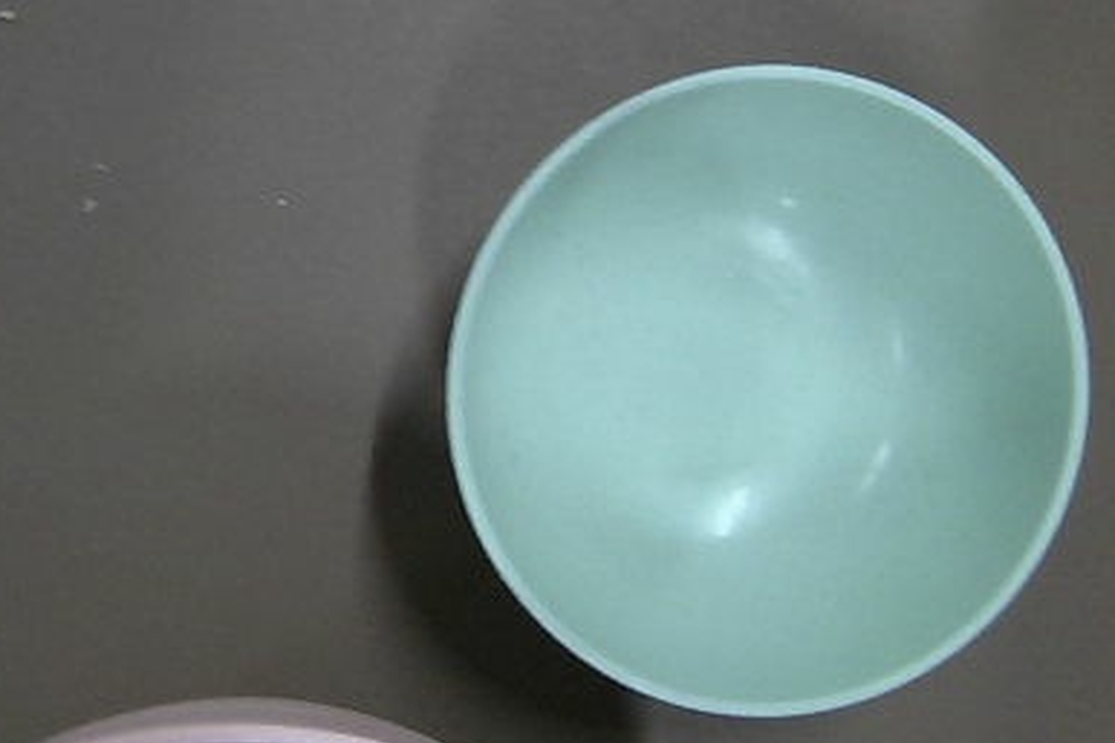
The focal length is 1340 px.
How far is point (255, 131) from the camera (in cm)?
32.5
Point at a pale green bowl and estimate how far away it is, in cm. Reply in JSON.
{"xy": [769, 365], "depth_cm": 32.3}
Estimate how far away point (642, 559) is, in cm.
31.3
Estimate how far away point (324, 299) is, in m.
0.33
